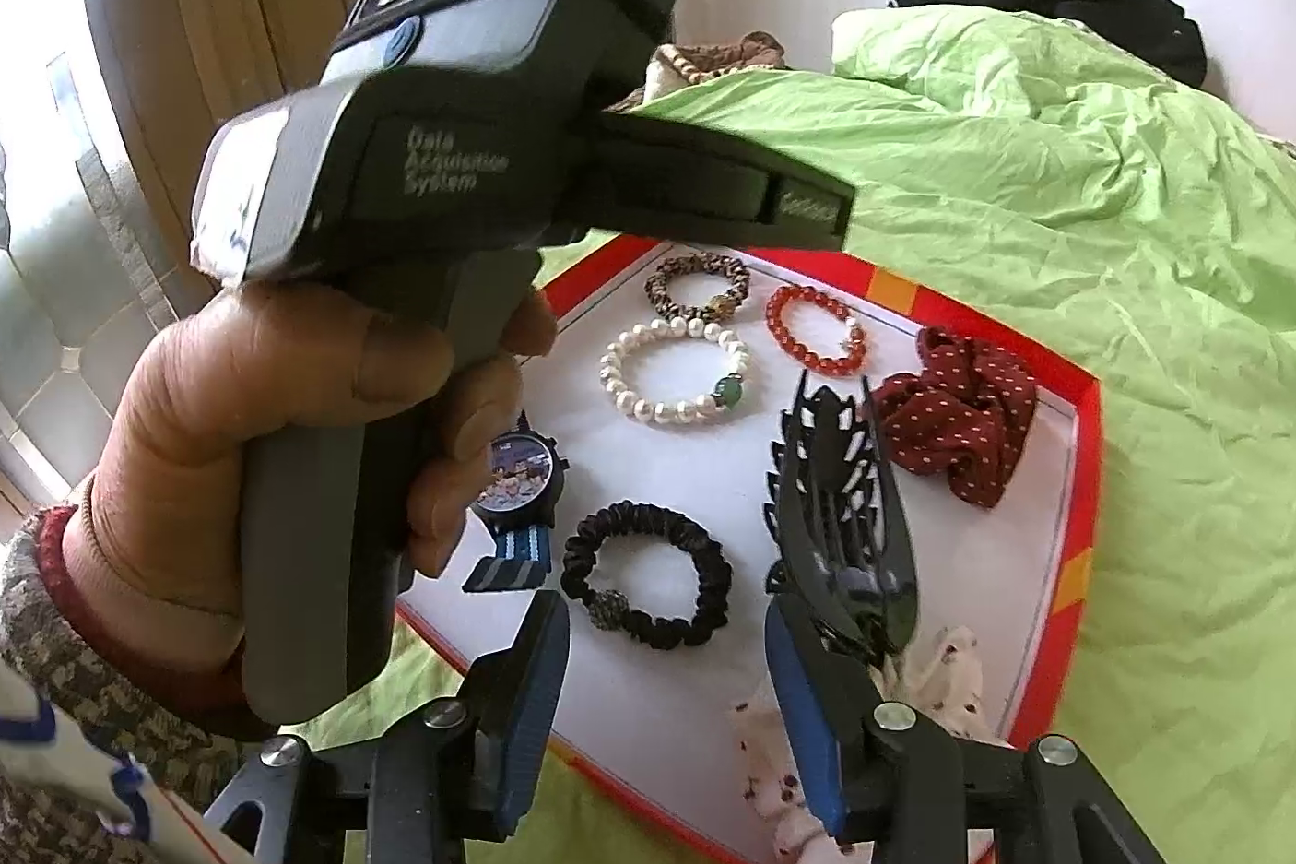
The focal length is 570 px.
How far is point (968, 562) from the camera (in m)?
0.19
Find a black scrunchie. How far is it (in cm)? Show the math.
Position in the image: (610, 611)
Endpoints: (566, 544), (726, 602)
Apparent span = √((726 - 566)² + (602 - 544)²) = 170 px
True span ≈ 5.8 cm
Distance = focal length × true span / apparent span = 570 × 5.8 / 170 = 19.4 cm
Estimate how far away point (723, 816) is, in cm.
14.4
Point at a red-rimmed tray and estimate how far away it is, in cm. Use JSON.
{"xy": [641, 719], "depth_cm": 16.5}
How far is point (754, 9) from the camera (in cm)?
83.4
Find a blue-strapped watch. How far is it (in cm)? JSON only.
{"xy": [518, 503], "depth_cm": 20.2}
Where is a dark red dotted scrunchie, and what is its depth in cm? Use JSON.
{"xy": [959, 416], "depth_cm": 20.4}
